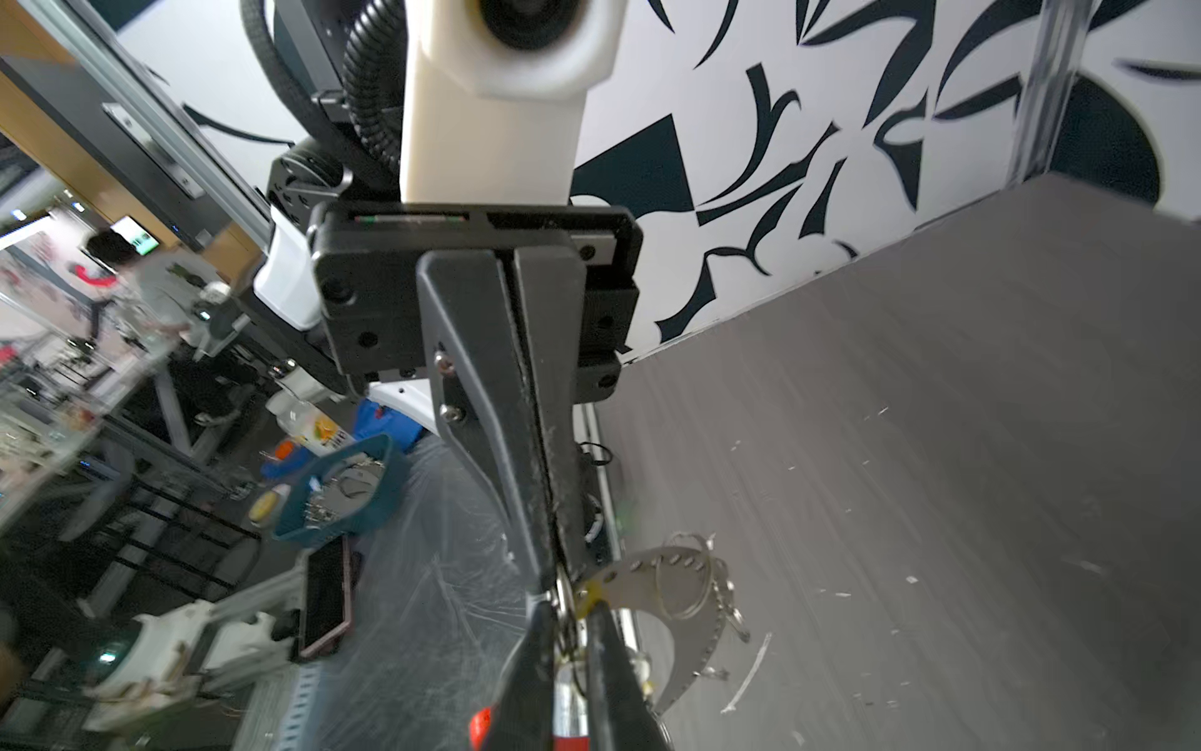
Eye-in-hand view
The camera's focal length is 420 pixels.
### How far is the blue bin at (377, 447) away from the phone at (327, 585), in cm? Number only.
22.9

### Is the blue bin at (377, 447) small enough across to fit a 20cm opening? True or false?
false

